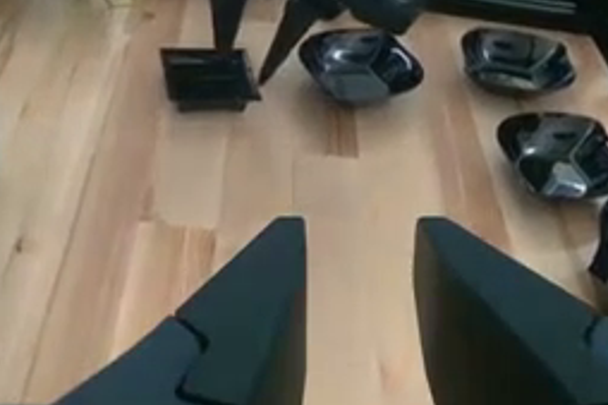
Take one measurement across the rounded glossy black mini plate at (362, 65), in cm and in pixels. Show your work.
True span ~ 8.0 cm
Opposite edges: (307, 67), (420, 67)
Span in the image = 420 - 307 = 113 px
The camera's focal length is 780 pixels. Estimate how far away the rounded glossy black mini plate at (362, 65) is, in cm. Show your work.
Distance from the camera = focal length * true span / span in the image = 780 * 8.0 / 113 = 55.2 cm
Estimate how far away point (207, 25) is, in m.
0.612
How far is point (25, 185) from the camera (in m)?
0.443
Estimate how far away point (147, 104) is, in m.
0.520
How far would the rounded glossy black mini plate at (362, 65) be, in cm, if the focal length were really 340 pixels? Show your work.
Distance from the camera = focal length * true span / span in the image = 340 * 8.0 / 113 = 24.1 cm
